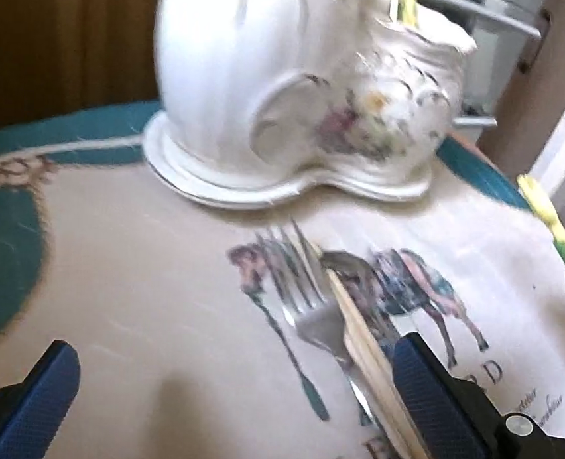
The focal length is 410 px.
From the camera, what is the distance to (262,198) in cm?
20.6

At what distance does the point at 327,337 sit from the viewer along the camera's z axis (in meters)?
0.184

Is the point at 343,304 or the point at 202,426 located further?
the point at 343,304

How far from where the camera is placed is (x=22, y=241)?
0.173 m

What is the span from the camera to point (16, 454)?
0.062 m

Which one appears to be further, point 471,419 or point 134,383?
point 134,383

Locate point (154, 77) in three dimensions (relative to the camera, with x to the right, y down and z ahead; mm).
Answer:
(-138, -169, 414)

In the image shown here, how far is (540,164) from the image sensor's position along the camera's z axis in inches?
42.91

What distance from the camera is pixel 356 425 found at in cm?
15.7

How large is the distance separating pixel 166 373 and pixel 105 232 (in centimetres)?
8.1

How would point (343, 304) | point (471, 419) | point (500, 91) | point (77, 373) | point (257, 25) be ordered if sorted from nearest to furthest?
point (471, 419), point (77, 373), point (257, 25), point (343, 304), point (500, 91)

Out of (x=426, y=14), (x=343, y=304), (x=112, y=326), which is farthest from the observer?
(x=426, y=14)

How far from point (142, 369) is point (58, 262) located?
0.222 feet

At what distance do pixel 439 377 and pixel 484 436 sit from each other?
2.3 cm

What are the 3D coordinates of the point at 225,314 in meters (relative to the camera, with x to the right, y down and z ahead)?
(-0.025, 0.038, 0.180)

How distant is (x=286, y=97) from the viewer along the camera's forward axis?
164 mm

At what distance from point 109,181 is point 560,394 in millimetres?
293

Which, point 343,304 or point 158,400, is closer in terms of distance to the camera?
point 158,400

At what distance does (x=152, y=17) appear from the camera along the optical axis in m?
0.362

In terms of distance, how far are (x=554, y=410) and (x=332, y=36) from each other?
0.742ft

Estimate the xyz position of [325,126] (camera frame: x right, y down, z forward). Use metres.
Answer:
(0.022, -0.049, 0.192)

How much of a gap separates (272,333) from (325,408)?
4.2cm

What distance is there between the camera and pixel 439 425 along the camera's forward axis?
3.35 inches
